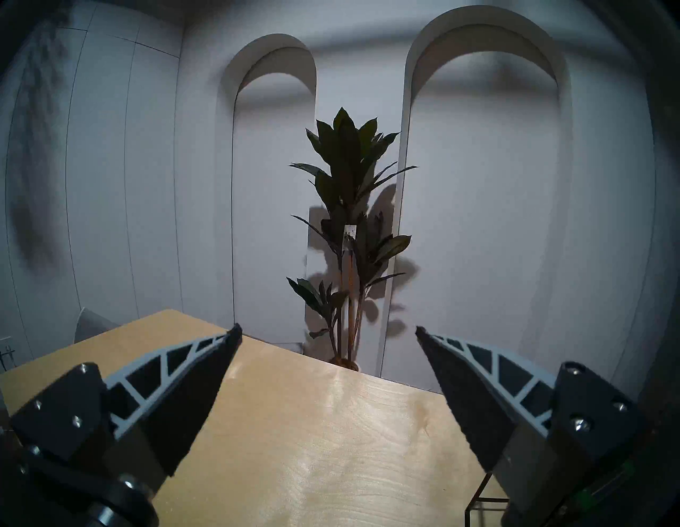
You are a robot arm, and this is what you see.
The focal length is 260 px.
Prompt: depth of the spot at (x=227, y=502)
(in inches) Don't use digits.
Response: Eleven inches.

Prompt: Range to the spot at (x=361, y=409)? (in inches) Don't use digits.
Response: Nineteen inches.

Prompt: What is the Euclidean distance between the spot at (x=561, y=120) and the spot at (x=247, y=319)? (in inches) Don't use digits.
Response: Ninety-eight inches.

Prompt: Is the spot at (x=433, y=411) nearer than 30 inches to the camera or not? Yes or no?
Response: Yes.

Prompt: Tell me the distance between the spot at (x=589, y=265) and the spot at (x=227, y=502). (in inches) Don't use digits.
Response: Sixty inches.

